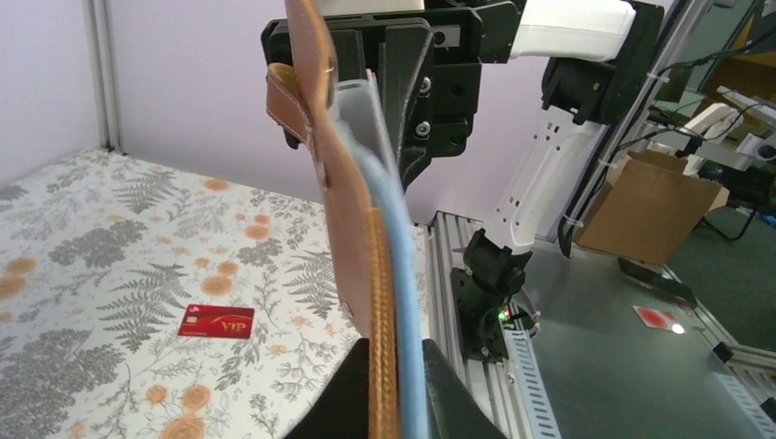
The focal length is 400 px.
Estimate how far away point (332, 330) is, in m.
0.55
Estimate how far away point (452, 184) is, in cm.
88.4
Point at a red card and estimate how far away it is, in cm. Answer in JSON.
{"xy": [224, 322], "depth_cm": 51.3}
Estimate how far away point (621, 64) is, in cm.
40.2
